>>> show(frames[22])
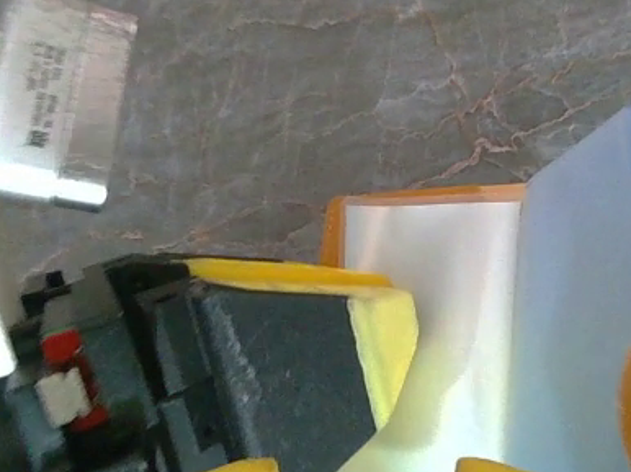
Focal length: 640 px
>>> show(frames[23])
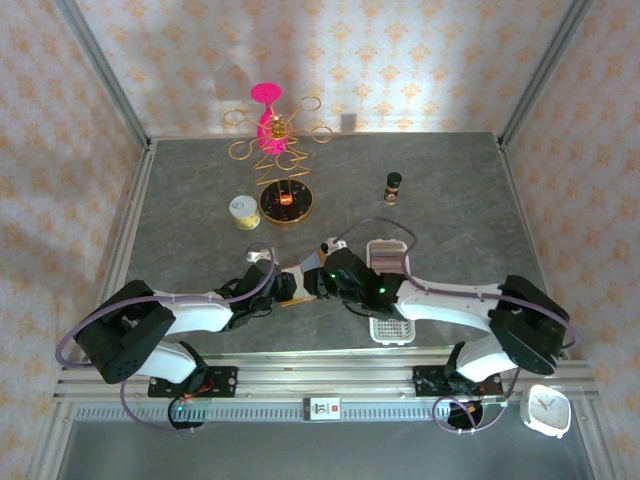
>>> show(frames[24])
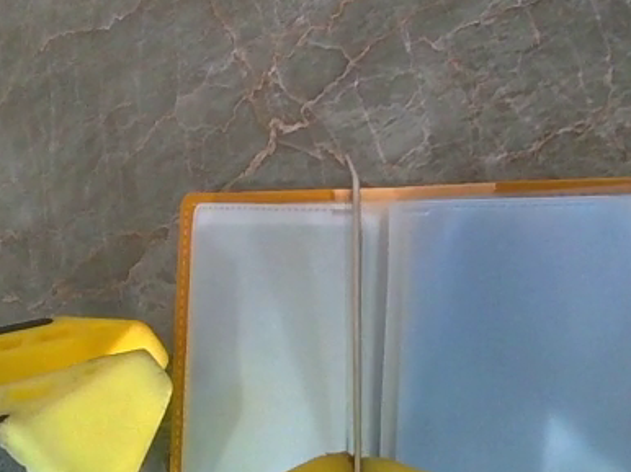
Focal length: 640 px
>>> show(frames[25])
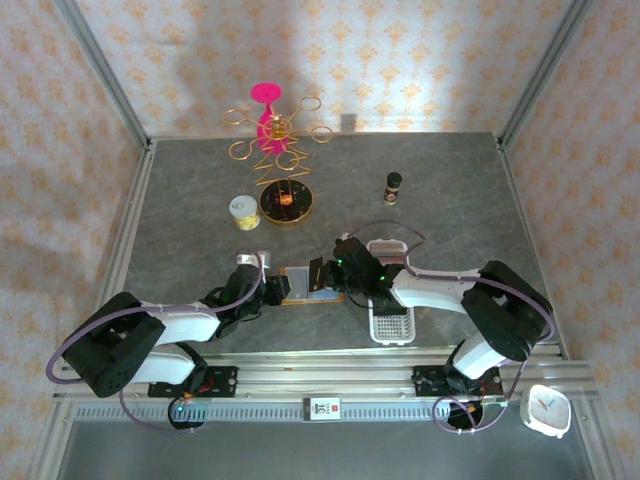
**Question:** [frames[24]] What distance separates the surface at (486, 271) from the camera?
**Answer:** 4.8 inches.

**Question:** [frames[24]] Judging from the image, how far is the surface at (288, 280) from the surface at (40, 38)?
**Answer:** 7.1 inches.

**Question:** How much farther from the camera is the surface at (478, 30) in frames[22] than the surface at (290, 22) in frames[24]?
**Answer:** 1.7 inches.

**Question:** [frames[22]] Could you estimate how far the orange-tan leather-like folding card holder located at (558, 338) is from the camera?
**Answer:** 5.9 inches.

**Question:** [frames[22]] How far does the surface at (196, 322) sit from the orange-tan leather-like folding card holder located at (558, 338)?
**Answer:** 3.4 inches.

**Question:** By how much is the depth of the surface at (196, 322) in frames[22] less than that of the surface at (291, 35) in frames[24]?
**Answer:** 1.1 inches.

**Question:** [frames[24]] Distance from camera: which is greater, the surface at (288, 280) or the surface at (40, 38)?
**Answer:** The surface at (40, 38).

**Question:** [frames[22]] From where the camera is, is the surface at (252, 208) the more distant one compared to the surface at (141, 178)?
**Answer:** No.

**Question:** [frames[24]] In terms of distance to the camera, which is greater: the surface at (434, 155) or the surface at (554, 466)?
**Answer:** The surface at (434, 155).

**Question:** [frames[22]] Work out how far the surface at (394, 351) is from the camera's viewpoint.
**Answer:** 6.6 inches.

